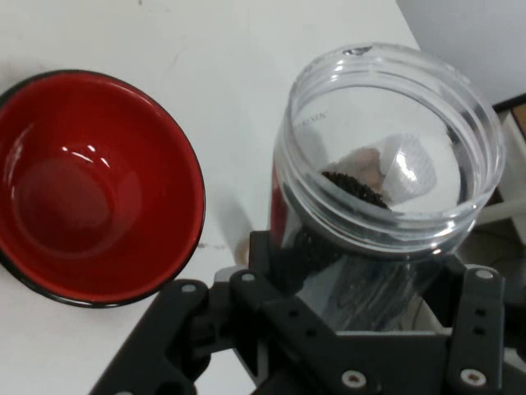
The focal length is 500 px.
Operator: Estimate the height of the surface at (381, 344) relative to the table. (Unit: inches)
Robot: 11.2
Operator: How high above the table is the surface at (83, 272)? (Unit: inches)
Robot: 0.9
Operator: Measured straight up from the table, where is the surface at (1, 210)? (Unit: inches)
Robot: 0.8
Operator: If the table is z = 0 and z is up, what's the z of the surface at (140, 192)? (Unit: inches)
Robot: 0.8
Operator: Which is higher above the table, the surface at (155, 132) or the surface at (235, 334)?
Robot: surface at (235, 334)
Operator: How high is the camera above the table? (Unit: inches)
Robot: 14.0
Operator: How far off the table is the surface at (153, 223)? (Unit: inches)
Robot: 1.1
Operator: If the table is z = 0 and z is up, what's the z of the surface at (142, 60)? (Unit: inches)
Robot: 0.0
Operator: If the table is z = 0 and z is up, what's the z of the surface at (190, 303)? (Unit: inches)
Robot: 9.6
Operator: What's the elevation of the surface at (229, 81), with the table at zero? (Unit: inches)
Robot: 0.0
